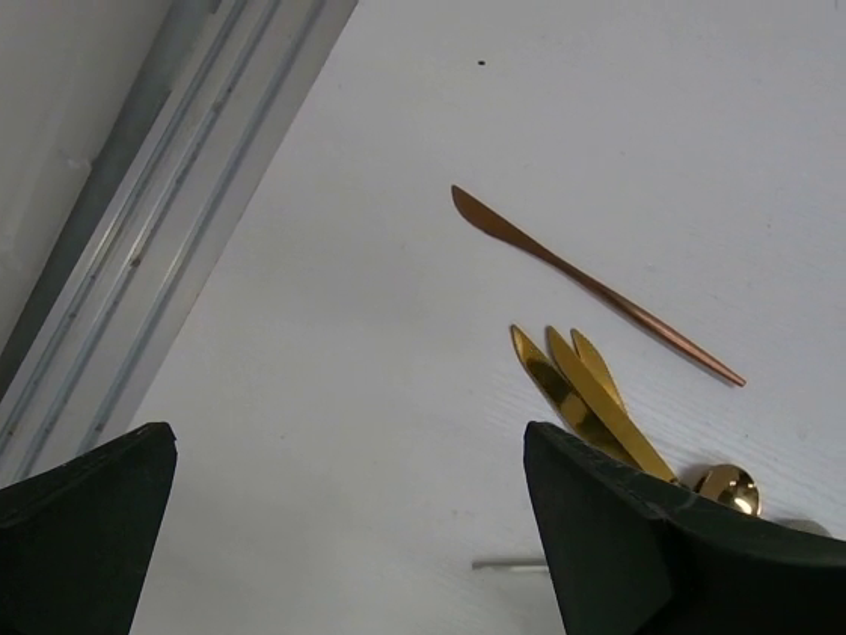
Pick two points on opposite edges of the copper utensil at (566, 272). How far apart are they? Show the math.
Physical size ≈ 20.6 cm
Endpoints: (452, 197), (738, 385)
Size in pixels = √((738 - 452)² + (385 - 197)²) = 342 px
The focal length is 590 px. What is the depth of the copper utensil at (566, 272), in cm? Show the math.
Distance from the camera = focal length × physical size / size in pixels = 590 × 20.6 / 342 = 35.5 cm
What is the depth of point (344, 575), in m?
0.338
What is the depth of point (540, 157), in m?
0.378
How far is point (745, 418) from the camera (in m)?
0.349
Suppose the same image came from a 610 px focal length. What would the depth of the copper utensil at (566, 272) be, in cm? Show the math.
Distance from the camera = focal length × physical size / size in pixels = 610 × 20.6 / 342 = 36.7 cm
